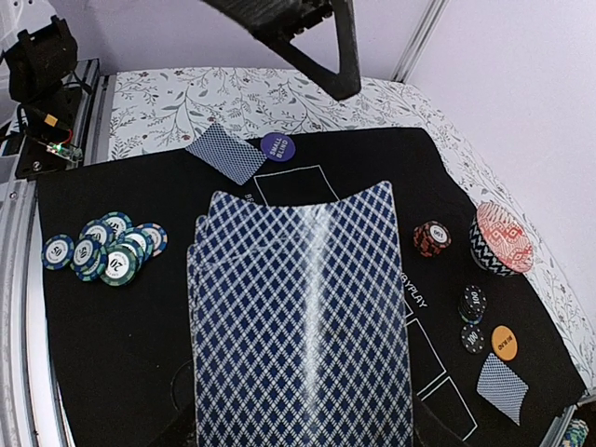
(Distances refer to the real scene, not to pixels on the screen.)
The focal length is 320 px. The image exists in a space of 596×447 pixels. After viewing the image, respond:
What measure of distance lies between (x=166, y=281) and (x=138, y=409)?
4.69 inches

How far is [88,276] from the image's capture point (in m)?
0.242

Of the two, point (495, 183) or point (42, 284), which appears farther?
point (495, 183)

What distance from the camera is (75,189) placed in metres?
0.288

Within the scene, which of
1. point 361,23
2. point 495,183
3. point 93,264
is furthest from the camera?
point 361,23

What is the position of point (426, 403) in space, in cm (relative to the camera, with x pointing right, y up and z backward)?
(12.6, -18.2, -26.5)

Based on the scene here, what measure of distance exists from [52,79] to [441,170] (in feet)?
1.925

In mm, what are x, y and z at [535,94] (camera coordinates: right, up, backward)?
(460, 247, -465)

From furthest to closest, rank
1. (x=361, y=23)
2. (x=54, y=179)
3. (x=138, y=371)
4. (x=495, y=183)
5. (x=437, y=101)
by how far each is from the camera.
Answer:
1. (x=437, y=101)
2. (x=361, y=23)
3. (x=495, y=183)
4. (x=54, y=179)
5. (x=138, y=371)

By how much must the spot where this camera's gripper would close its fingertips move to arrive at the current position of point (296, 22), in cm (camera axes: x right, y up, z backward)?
(-0.3, 17.0, -6.9)

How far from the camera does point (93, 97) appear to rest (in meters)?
0.425

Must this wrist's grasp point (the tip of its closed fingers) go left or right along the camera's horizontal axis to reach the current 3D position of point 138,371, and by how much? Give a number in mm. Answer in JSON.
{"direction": "left", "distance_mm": 134}

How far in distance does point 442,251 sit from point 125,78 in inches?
22.37

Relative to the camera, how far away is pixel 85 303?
0.768 feet

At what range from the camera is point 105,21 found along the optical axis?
420 millimetres

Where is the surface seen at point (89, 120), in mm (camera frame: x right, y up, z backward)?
(-317, 152, -391)

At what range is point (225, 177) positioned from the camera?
1.189ft

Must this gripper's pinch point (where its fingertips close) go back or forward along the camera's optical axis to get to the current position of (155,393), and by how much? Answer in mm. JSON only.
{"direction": "forward", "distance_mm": 119}

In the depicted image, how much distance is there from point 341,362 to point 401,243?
0.338 m

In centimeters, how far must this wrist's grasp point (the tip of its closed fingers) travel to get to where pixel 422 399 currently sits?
24.6

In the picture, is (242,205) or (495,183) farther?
(495,183)

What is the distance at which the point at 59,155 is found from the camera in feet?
1.006

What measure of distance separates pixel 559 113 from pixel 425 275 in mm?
432

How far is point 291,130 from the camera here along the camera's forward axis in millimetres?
465

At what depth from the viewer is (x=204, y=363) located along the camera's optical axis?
66mm

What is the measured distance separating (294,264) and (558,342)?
51.3 centimetres

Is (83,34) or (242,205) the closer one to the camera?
(242,205)
